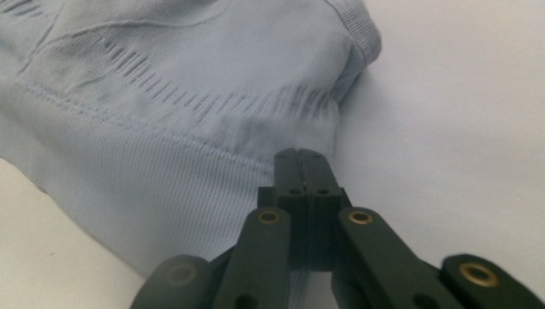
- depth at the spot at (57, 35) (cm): 20
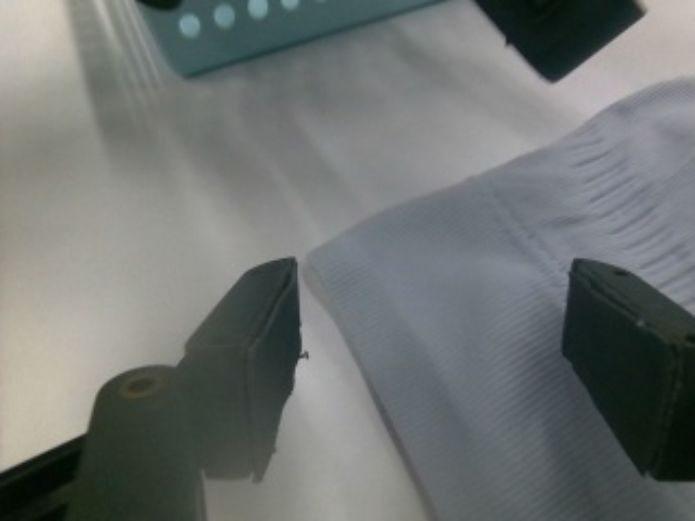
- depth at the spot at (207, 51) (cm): 21
